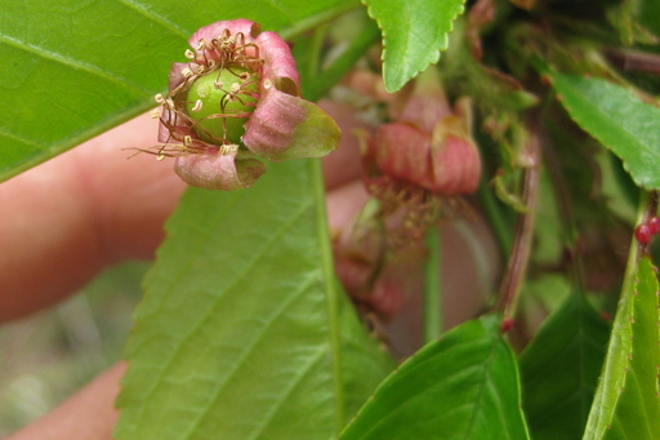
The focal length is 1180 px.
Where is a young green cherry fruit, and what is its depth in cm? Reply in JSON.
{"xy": [237, 109], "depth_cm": 10.0}
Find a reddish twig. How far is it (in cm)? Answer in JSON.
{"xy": [522, 231], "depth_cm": 11.5}
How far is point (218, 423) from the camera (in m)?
0.120
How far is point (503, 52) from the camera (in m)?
0.122
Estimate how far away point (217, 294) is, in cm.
12.1
